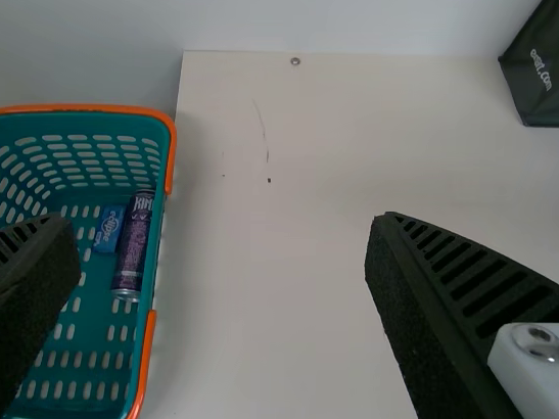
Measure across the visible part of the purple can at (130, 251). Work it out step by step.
Actual size ≈ 15.2 cm
Endpoints: (124, 297), (140, 192)
Size in pixels = √((140 - 124)² + (297 - 192)²) = 106 px
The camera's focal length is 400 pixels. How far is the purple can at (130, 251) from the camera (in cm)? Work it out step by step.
Depth = focal length · actual size / size in pixels = 400 · 15.2 / 106 = 57.4 cm
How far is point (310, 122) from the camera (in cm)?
54.5
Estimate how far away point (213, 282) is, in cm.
44.3
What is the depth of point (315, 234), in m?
0.470
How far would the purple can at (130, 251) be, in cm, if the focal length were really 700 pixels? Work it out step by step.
Depth = focal length · actual size / size in pixels = 700 · 15.2 / 106 = 100.4 cm
